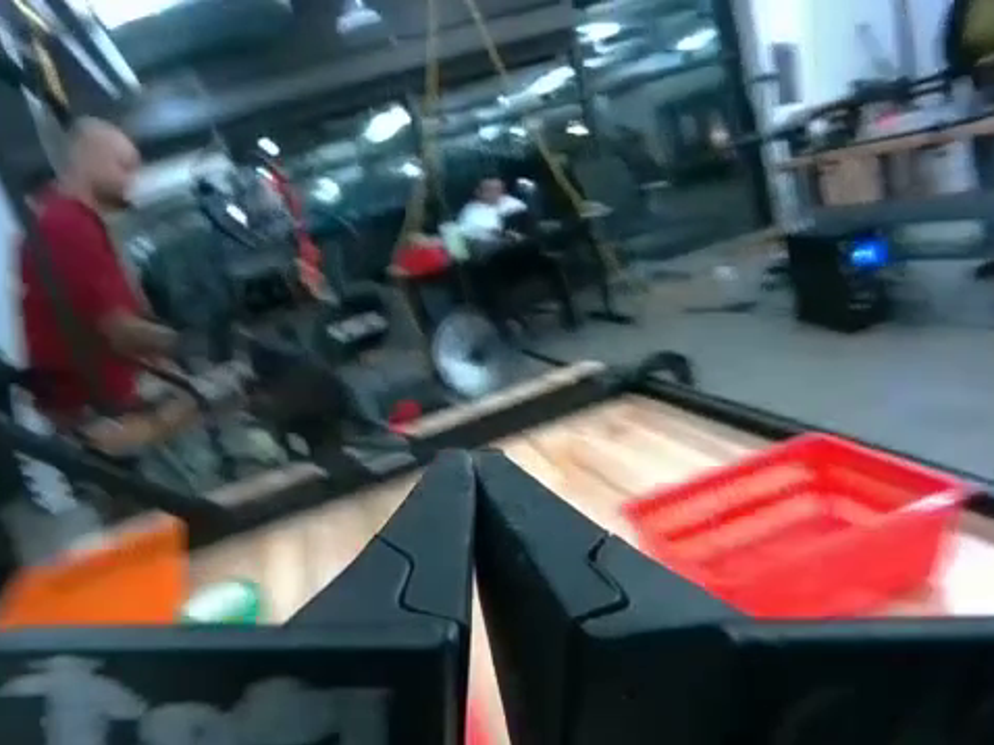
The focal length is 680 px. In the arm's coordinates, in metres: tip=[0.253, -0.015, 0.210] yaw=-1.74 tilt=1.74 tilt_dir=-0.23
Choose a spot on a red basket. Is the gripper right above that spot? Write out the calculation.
Red basket: at (799, 523)
Spot straight below the gripper: below the image
Error right in the image ≈ 0.185 m
Error up in the image ≈ 0.322 m
Image right, in the arm's axes = (cos(yaw), sin(yaw)) = (cos(-1.74), sin(-1.74)) = (-0.168, -0.986)
Image up, in the arm's axes = (-sin(yaw), cos(yaw)) = (0.986, -0.168)
Move = error right × image right + error up × image up = 0.185 × (-0.168, -0.986) + 0.322 × (0.986, -0.168) = (0.286, -0.237) m
Target = tip + move = (0.253, -0.015) + (0.286, -0.237) = (0.539, -0.252) m
Distance to move = √(0.286² + (-0.237)²) = 0.371 m
Lined up (within 0.02 m)? 0.371 ≥ 0.02, so no
